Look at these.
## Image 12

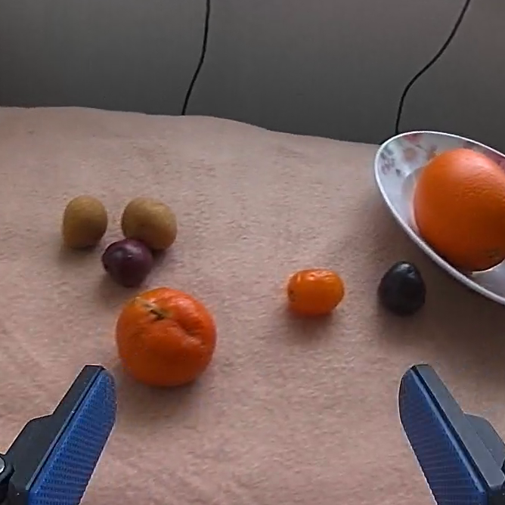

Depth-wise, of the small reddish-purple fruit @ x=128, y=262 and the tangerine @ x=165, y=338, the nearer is the tangerine.
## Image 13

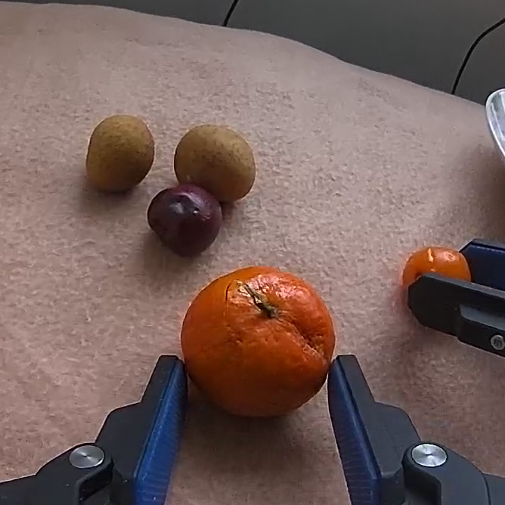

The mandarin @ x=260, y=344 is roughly 0.04 m across.
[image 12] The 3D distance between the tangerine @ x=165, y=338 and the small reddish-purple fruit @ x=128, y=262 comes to 0.06 m.
